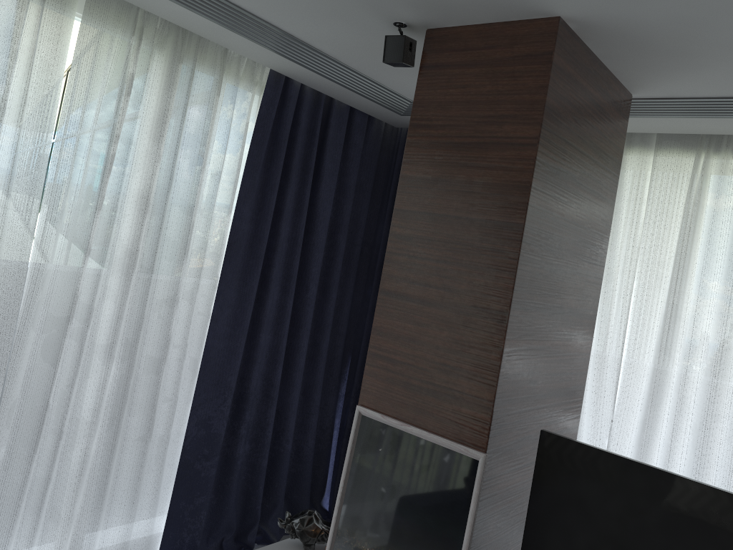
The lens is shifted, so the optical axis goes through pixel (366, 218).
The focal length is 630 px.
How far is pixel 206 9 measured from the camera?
247 cm

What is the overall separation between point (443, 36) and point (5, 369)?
2049 mm

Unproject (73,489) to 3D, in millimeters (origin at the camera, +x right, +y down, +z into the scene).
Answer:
(-1230, 1136, 2653)

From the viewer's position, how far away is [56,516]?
8.66 ft

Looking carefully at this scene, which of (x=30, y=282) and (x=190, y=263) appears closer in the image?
(x=30, y=282)

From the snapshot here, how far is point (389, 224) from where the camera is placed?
3989 mm

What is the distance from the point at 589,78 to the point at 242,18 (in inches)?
52.8

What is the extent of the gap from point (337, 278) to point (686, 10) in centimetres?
245

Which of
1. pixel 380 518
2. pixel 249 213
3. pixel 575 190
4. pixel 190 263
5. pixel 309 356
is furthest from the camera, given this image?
pixel 309 356

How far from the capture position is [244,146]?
3.16m

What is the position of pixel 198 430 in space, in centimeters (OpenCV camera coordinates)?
(-83, 105, 314)

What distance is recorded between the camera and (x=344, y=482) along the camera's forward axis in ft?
7.02

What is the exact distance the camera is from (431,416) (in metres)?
2.01

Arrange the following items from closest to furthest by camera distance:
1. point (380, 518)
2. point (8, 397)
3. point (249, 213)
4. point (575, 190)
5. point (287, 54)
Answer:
point (380, 518)
point (575, 190)
point (8, 397)
point (287, 54)
point (249, 213)

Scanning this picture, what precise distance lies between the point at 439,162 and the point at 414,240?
0.28 metres

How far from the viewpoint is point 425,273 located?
2.11m

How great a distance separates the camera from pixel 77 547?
2732 millimetres

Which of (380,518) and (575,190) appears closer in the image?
(380,518)

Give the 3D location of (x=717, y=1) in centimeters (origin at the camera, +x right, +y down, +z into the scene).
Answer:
(94, -58, 169)

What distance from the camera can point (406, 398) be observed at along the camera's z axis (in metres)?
2.07

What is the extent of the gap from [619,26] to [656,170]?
4.65ft

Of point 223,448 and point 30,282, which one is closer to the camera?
point 30,282

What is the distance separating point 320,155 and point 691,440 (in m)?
2.34
